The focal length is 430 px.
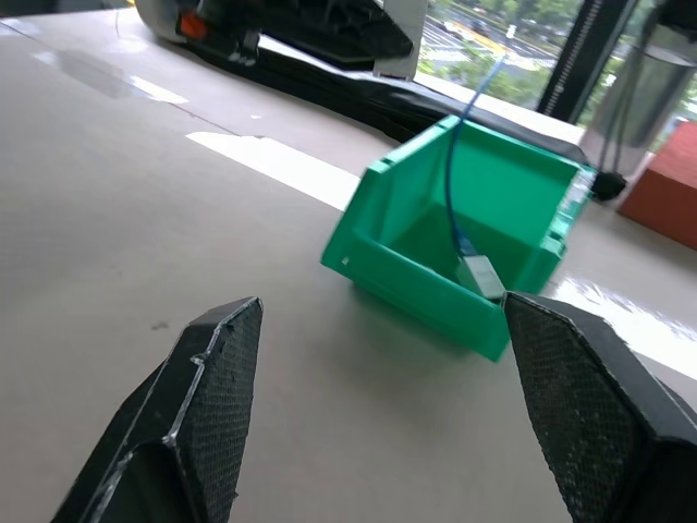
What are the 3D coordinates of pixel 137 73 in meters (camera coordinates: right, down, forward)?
(-0.243, -0.224, 0.507)

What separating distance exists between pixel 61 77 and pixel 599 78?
836 millimetres

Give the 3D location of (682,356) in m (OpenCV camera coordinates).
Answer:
(0.234, 0.066, 0.292)

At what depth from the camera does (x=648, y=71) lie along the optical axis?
431 millimetres

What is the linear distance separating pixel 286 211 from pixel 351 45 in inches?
6.57

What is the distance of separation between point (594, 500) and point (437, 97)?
0.540 m

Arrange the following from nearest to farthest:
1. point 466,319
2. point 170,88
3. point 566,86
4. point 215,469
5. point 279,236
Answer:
point 215,469 < point 466,319 < point 279,236 < point 170,88 < point 566,86

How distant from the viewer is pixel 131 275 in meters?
0.266

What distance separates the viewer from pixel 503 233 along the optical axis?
0.369m

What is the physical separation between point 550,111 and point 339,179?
64.6cm

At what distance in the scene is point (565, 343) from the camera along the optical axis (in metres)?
0.076

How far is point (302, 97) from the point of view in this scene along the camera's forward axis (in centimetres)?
55.3

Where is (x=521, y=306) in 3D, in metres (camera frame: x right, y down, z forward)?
(0.040, 0.010, 0.095)

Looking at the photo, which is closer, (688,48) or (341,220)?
(341,220)

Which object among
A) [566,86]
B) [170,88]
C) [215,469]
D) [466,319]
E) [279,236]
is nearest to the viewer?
[215,469]

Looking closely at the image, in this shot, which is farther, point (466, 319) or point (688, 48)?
point (688, 48)

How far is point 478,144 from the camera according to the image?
36.1cm

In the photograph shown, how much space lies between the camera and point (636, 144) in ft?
1.513

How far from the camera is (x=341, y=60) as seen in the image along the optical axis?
20.3 centimetres

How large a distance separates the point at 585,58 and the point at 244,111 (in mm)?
644

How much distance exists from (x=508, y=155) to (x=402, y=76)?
178 mm

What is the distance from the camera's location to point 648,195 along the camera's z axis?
0.429 m

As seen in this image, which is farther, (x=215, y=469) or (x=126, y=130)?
(x=126, y=130)
